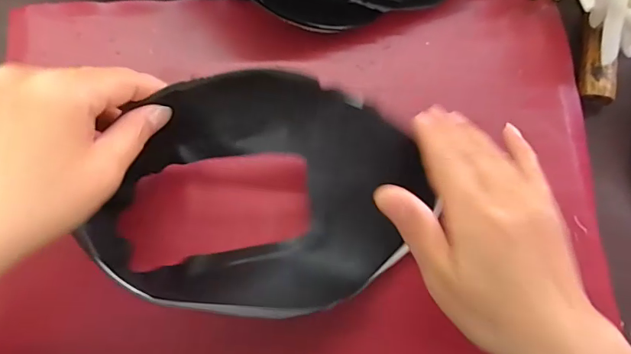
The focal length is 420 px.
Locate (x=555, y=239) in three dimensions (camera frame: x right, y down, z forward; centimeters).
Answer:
(11.9, 3.1, 21.0)

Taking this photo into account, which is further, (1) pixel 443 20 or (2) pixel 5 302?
(1) pixel 443 20

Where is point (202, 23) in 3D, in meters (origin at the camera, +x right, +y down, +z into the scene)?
(-0.086, -0.117, 0.321)

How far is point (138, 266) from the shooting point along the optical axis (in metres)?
0.27

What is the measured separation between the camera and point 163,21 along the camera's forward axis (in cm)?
31.9

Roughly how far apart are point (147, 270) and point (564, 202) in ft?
0.95

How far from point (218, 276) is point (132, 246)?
6.3 centimetres

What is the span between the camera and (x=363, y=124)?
0.27 meters

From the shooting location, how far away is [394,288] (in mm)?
280

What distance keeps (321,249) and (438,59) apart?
17.3cm

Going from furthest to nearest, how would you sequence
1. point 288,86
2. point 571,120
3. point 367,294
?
point 571,120, point 367,294, point 288,86

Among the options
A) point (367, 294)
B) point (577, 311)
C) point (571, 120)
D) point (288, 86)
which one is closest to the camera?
point (577, 311)

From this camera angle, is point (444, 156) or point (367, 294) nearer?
point (444, 156)

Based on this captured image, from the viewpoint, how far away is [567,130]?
0.32 metres

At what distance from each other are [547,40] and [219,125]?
26.4cm

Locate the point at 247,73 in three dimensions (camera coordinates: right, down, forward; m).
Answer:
(-0.040, -0.061, 0.249)

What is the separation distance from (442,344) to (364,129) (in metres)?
0.14

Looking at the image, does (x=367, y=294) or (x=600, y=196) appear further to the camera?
(x=600, y=196)

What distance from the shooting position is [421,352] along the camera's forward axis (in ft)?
0.87

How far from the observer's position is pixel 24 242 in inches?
7.02

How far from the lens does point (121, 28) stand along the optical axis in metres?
0.32

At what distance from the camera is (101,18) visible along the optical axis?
31.6 cm

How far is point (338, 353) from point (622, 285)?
0.23 metres
